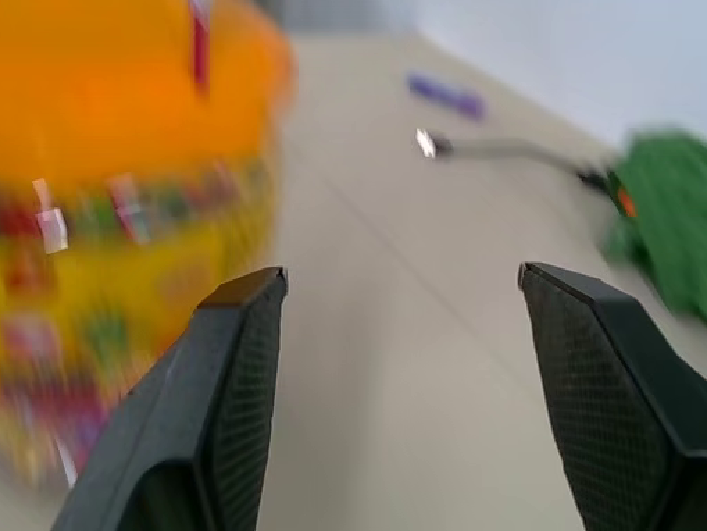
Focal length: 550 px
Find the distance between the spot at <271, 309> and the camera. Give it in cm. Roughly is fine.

Roughly 9cm.

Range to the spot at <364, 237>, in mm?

403mm.

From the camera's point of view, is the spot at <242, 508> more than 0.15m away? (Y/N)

N

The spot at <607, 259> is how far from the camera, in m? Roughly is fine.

Depth: 0.44m.

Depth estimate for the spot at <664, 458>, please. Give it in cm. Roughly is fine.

6cm from the camera.

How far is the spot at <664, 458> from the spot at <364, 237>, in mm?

About 348mm.

